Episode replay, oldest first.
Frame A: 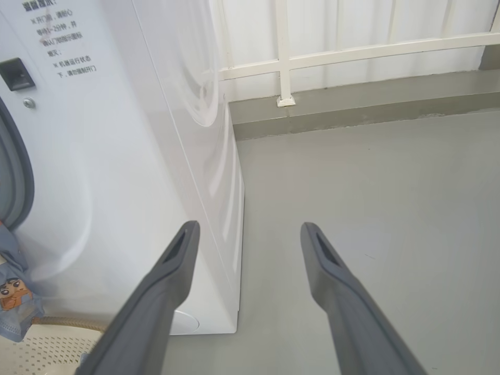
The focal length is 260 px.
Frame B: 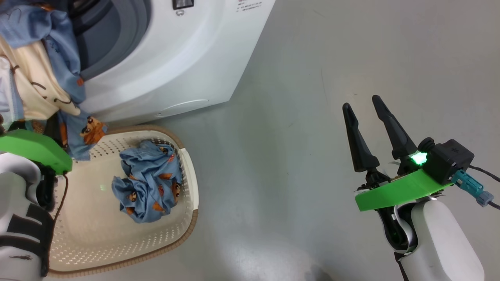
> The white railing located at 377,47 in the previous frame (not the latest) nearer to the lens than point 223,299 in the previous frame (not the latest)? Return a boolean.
False
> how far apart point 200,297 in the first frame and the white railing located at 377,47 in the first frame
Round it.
Estimated: 96 cm.
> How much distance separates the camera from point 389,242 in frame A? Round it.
54 cm, roughly.
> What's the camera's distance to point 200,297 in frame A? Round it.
Depth: 34 cm.
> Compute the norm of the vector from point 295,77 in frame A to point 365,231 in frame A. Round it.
Around 69 cm.
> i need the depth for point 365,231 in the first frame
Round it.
Close to 58 cm.
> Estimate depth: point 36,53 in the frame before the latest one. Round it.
Around 16 cm.
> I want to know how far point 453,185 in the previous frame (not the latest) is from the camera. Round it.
About 65 cm.
